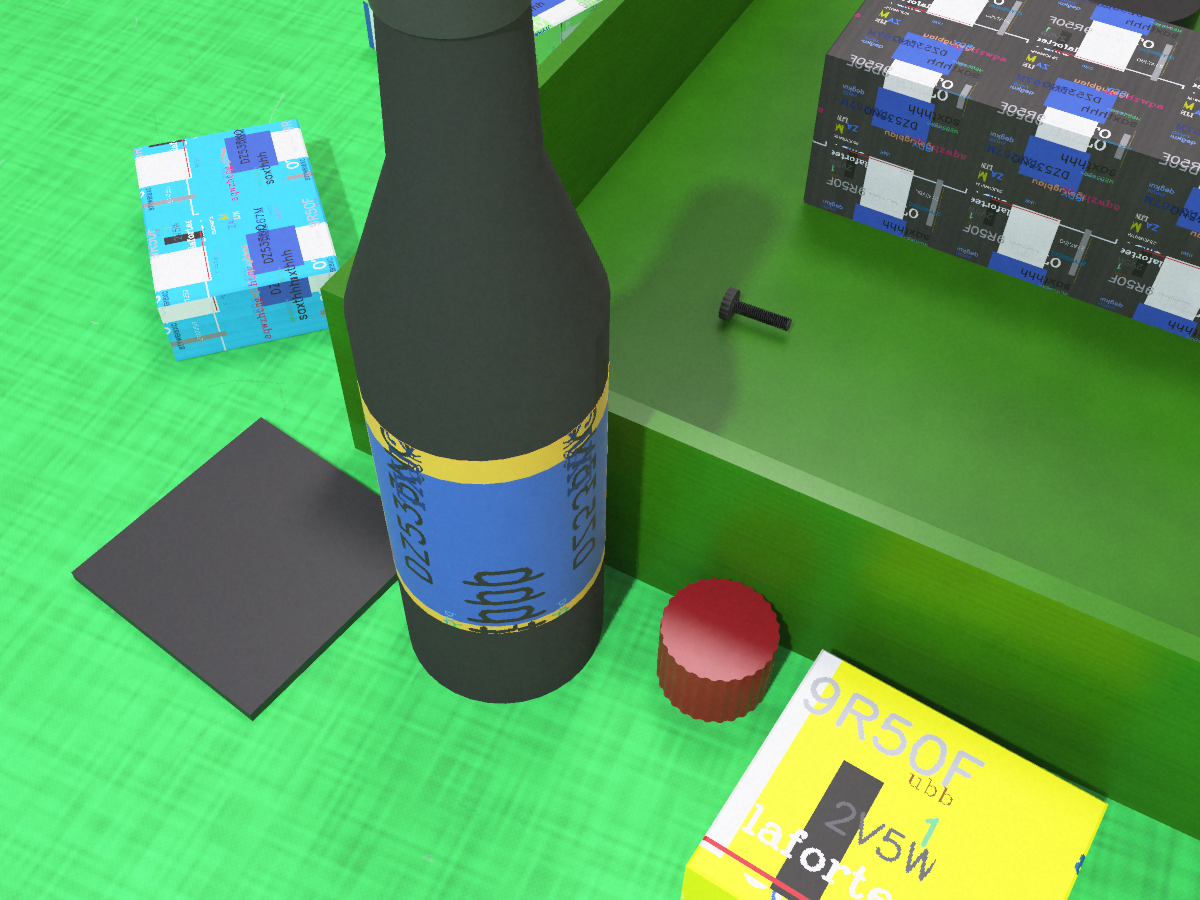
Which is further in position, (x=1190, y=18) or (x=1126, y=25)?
(x=1190, y=18)

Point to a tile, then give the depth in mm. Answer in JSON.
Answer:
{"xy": [249, 565], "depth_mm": 408}

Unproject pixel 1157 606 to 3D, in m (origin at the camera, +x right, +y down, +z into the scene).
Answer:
(0.172, 0.048, 0.403)

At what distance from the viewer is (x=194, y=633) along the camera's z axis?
1.288 feet

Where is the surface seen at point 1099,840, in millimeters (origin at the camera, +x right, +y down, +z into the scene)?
(137, 107, 359)

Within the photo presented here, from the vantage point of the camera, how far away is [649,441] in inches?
14.04

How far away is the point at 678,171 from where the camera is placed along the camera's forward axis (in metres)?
0.531

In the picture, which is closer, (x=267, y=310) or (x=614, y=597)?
(x=614, y=597)

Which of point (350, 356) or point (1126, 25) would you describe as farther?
point (1126, 25)

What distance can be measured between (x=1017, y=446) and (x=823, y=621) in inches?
4.48

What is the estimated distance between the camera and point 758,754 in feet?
1.126

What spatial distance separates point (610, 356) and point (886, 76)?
13.8 cm

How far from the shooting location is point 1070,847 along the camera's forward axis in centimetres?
32.8

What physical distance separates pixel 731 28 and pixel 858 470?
0.256 metres

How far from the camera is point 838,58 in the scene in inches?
18.21

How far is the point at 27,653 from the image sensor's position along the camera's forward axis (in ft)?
1.287

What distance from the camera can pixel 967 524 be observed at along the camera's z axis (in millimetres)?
422

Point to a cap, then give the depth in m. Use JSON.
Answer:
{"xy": [717, 649], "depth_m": 0.367}

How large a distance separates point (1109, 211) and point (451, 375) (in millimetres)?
282
